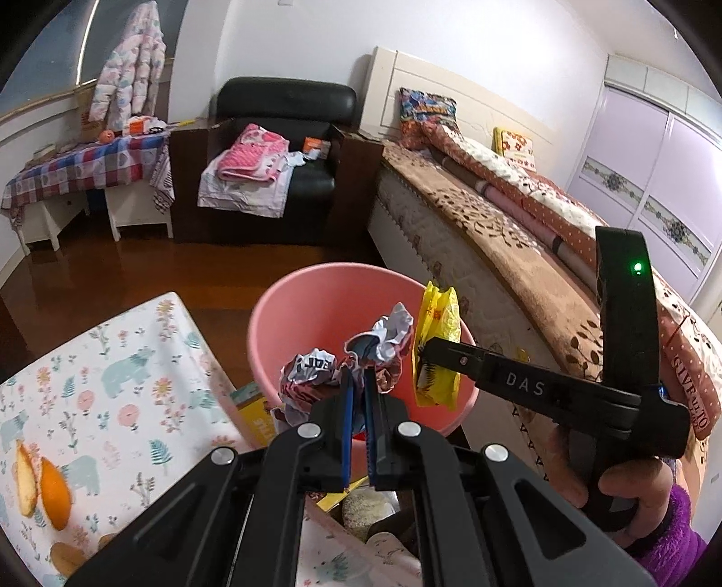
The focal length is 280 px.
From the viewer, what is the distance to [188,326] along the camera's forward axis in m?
0.261

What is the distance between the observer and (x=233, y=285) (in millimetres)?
1015

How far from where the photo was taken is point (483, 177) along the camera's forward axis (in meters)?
0.941

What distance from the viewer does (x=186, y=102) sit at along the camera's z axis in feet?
3.720

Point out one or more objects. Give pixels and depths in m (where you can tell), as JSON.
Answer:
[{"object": "floral cloth", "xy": [113, 375]}, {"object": "bed", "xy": [520, 253], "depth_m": 0.587}]

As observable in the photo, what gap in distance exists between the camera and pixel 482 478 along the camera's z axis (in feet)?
0.191

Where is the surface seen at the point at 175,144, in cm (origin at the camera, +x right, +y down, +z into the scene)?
(-74.9, -61.7, 82.7)

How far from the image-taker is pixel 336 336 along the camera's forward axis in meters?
0.392

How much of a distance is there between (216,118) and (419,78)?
4.002ft

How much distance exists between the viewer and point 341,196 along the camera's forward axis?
3.841ft

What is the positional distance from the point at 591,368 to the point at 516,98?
217.2 cm

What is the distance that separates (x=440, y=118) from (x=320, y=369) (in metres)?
1.745

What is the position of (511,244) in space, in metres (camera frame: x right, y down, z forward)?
(0.376, -0.127, 0.620)

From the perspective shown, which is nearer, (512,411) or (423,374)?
(423,374)

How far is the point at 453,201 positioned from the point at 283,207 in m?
0.673

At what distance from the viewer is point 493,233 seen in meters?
0.651

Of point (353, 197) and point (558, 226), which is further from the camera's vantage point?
point (353, 197)

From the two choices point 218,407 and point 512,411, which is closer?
point 218,407
